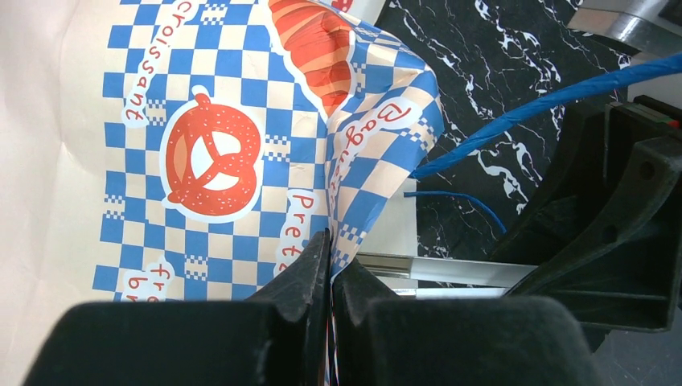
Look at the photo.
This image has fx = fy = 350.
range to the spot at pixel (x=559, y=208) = 0.202 metres.
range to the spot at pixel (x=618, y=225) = 0.152 metres.
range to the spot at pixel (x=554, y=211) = 0.203 metres.
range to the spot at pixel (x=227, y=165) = 0.172 metres.
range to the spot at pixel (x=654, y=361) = 0.424 metres.
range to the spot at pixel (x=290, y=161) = 0.164 metres.
